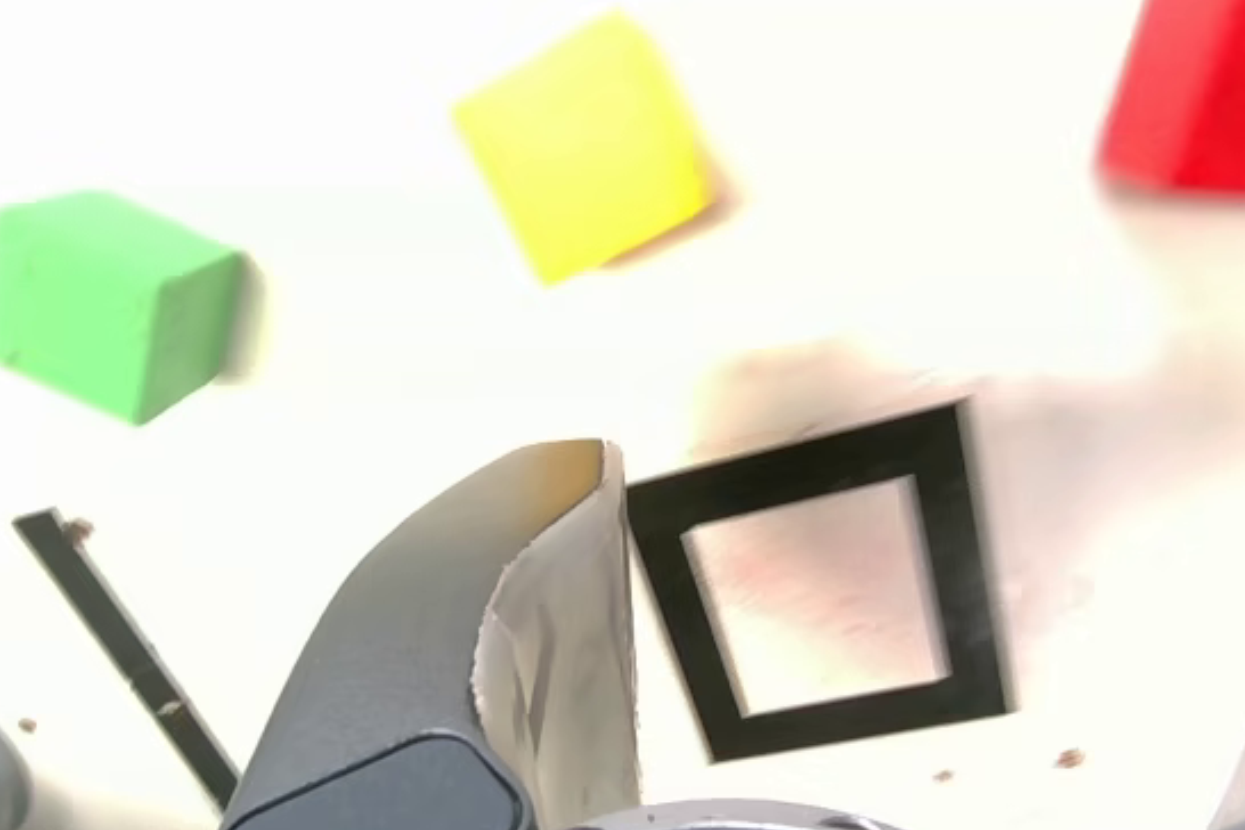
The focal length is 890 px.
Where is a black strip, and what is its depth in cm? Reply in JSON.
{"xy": [922, 445], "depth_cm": 23.6}
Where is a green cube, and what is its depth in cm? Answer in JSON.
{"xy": [115, 304], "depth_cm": 19.9}
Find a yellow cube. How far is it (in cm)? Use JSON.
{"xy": [587, 149], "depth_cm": 17.2}
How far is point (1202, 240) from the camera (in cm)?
20.3
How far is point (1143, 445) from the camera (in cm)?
22.9
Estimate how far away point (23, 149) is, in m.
0.23
